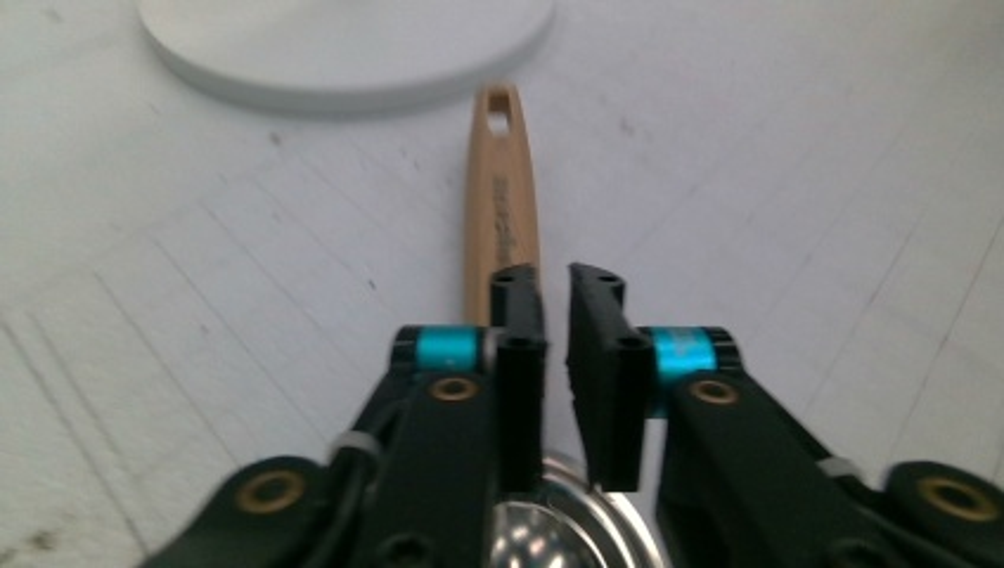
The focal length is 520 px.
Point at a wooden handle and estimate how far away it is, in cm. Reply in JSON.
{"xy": [503, 244], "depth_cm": 15.5}
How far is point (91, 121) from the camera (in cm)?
21.1
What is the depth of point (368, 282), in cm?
17.2
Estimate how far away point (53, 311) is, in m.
0.161
